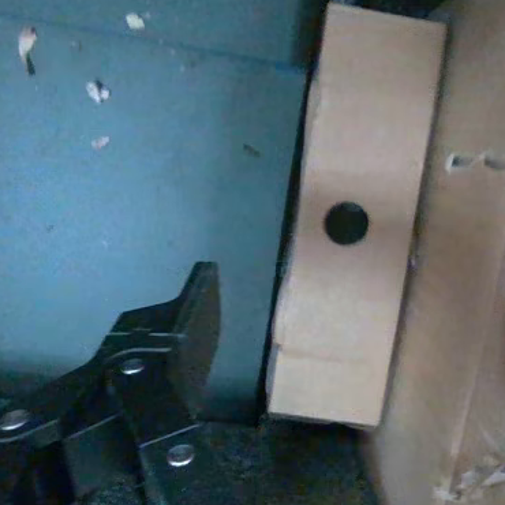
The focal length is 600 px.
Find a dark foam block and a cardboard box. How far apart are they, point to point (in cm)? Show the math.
Dark foam block: pixel (107, 199), depth ≈ 27.8 cm
Cardboard box: pixel (359, 269), depth ≈ 24.9 cm
Gap across the image ≈ 12.1 cm
Depth gap = 27.8 - 24.9 = 2.9 cm
Straight-line distance = sqrt(gap across the image^2 + depth gap^2) = sqrt(12.1^2 + 2.9^2) = 12.4 cm
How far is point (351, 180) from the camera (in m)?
0.240
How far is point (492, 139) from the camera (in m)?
0.194
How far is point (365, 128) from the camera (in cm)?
23.6
